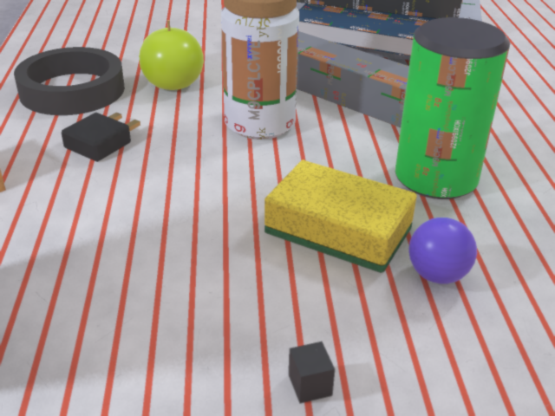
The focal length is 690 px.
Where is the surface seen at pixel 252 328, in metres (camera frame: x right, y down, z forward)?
(-0.015, 0.073, 0.417)

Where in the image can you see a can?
[449, 106]

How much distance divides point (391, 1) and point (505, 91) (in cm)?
15.8

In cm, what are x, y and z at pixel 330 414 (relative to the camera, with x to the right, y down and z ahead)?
(2.8, 11.0, 36.8)

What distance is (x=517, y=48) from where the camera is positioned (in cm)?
76.8

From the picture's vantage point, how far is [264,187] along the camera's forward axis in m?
0.539

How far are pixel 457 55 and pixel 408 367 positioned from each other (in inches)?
8.18

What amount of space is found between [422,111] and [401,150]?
0.046 m

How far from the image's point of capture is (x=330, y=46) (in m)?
0.667

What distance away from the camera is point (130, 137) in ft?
1.921

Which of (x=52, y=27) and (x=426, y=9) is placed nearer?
(x=426, y=9)

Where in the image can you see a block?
[310, 372]

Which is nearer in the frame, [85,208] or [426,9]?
[85,208]

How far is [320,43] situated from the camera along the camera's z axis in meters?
0.672

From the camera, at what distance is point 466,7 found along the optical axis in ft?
2.682

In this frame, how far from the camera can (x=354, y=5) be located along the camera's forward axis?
0.751 metres

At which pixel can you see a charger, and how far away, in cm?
(98,135), 56.2 cm

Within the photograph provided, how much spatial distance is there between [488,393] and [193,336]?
0.560ft

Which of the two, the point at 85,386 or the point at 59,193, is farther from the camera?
the point at 59,193

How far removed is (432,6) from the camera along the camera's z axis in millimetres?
728
